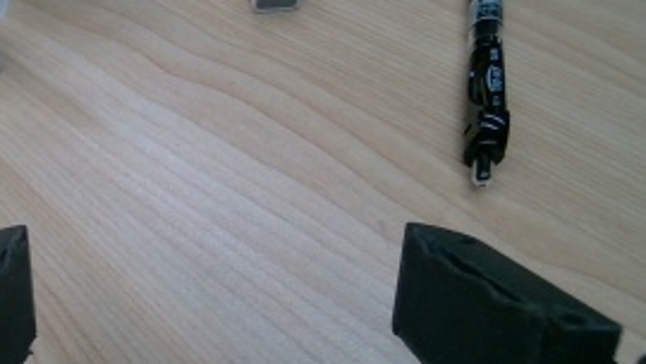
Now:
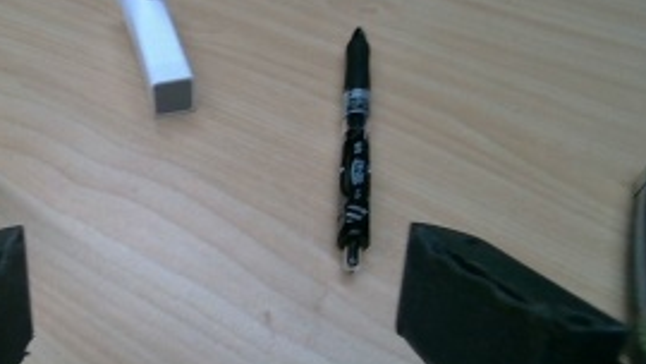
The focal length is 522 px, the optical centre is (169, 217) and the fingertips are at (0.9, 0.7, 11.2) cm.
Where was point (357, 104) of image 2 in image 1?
[489, 10]
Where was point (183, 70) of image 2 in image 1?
out of view
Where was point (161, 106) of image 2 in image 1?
[261, 1]
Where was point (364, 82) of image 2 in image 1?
out of view
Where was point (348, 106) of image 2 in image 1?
[478, 13]
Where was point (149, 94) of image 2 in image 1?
out of view
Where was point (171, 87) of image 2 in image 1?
out of view
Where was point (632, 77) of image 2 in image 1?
out of view
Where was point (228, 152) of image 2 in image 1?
[336, 54]
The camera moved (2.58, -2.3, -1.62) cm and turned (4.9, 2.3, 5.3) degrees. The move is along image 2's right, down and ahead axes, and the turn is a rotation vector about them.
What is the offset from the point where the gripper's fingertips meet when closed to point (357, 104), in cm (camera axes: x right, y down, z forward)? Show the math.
In image 1: (489, 10)
Lens distortion: small
Without the rotation = (489, 10) rotated by (-4.9, -2.3, -5.3) degrees = (434, 38)
Shift in x = 434 − 357 = 77 px
Pixels from centre = 434 − 169 = 265 px
Depth = (focal length × move right − pixels from centre × move ahead) ÷ shift = (522 × 2.58 − 265 × (-1.62)) ÷ 77 = (1346.76 − (-429.3)) ÷ 77 = 1776.06 ÷ 77 = 23.1 cm
Right of the camera = (x − centre x) × depth ÷ focal length = (357 − 169) × 23.1 ÷ 522 = 8.3 cm
Down from the camera = (y − centre y) × depth ÷ focal length = (104 − 217) × 23.1 ÷ 522 = -5.0 cm
Offset = (right, down, depth) − fingertips = (8.3, -5.0, 23.1) − (0.9, 0.7, 11.2) = (7.4, -5.7, 11.9) cm
If I closed now, would that point be between the fingertips? no
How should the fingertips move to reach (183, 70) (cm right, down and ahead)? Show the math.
In image 1: out of view, so can't triangulate
Depth by eye ≈ 22.9 cm
Right of the camera = (x − centre x) × depth ÷ focal length = (183 − 169) × 22.9 ÷ 522 = 0.6 cm
Down from the camera = (y − centre y) × depth ÷ focal length = (70 − 217) × 22.9 ÷ 522 = -6.4 cm
Offset = (right, down, depth) − fingertips = (0.6, -6.4, 22.9) − (0.9, 0.7, 11.2) = (-0.3, -7.1, 11.7) cm
If I closed now, would that point be between the fingertips? no
